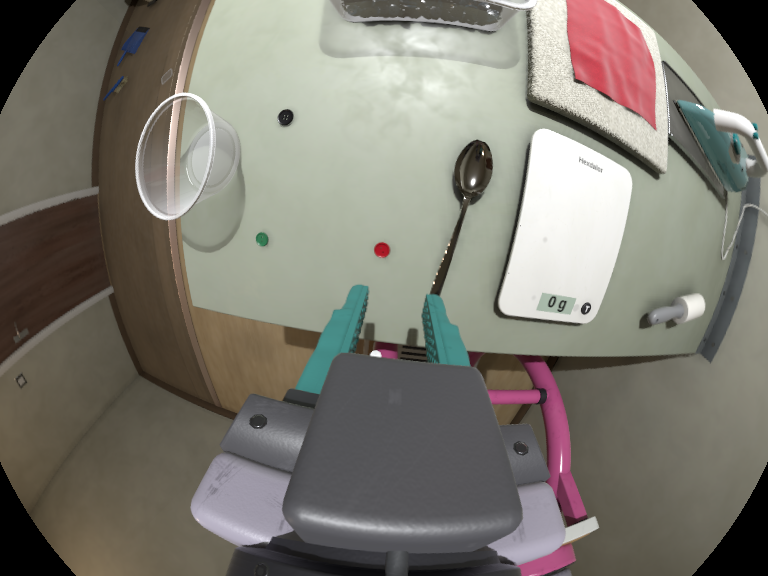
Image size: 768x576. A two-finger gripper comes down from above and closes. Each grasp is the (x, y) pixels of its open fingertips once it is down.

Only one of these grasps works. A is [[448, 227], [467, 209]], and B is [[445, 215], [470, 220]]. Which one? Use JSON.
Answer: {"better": "B", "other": "too_narrow"}

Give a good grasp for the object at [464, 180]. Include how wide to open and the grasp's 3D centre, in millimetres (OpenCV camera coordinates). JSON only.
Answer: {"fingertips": [[446, 211], [473, 217]], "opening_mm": 30, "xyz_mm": [80, -77, 250]}

